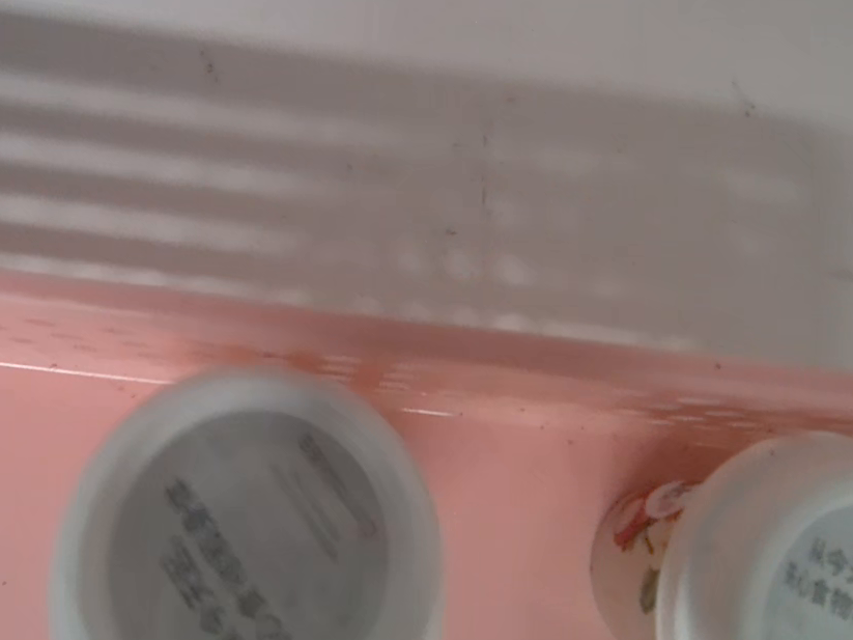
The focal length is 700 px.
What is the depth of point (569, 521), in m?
0.20
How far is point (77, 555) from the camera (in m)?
0.12
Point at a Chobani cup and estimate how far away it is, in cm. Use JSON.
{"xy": [246, 597], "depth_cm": 11.8}
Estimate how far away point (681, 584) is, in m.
0.13
